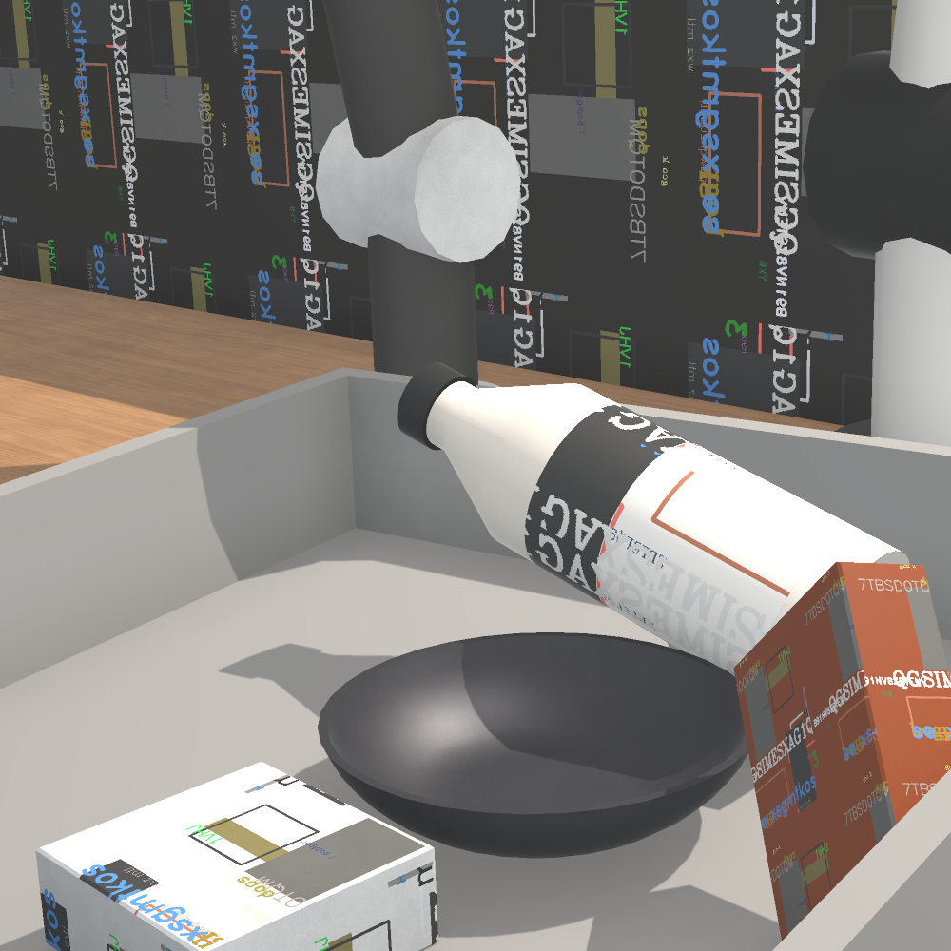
**Compare the depth of the box near [240, 875] and the bottle near [632, 510]; which is closer to the camera?**
box

**Tell me the distance from the viewpoint to the spot at [143, 428]. Give it in millimetres.**
1071

**Which one is farther, camera-wise: the spot at [633, 331] or the bowl near [537, 741]?**
spot at [633, 331]

**Which is the more faraway one, the spot at [6, 917] or the spot at [144, 107]?**
spot at [144, 107]

**I'd like to know the distance between the bottle near [632, 510] and the box near [240, 875]. Give it in millimetres.**
194

**What is the depth value of the spot at [417, 244]? Give it in millimetres.**
916

**I'd like to know which is nearer the camera: the spot at [384, 554] or the spot at [153, 856].**
spot at [153, 856]

**How distant is the spot at [144, 107] from the bowl near [537, 741]? Give it in millimetres.**
857

